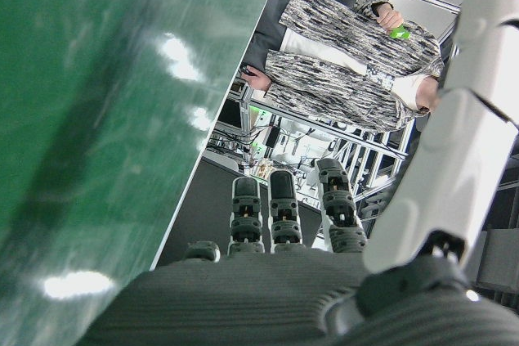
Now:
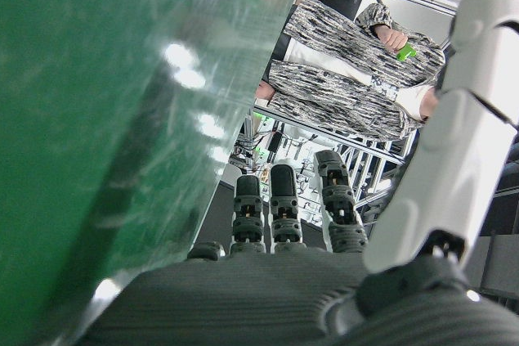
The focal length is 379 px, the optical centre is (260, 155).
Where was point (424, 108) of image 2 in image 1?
[420, 97]
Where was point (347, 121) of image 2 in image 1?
[344, 112]
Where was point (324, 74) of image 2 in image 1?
[320, 63]
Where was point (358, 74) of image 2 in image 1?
[354, 63]
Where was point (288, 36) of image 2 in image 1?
[284, 26]
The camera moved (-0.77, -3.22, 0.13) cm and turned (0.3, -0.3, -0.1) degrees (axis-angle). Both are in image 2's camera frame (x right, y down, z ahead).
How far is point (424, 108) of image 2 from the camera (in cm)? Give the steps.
Match in image 1: (420, 97)
Lens distortion: small
With the camera's turn undone = (420, 97) rotated by (-0.3, 0.3, 0.1) degrees = (422, 99)
Shift in y = 99 − 108 = -9 px, too small to triangulate
Depth by eye ≈ 149.3 cm
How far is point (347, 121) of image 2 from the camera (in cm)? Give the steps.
Match in image 1: (344, 112)
Lens distortion: small
With the camera's turn undone = (344, 112) rotated by (-0.3, 0.3, 0.1) degrees = (346, 114)
Shift in y = 114 − 121 = -7 px, too small to triangulate
Depth by eye ≈ 158.8 cm
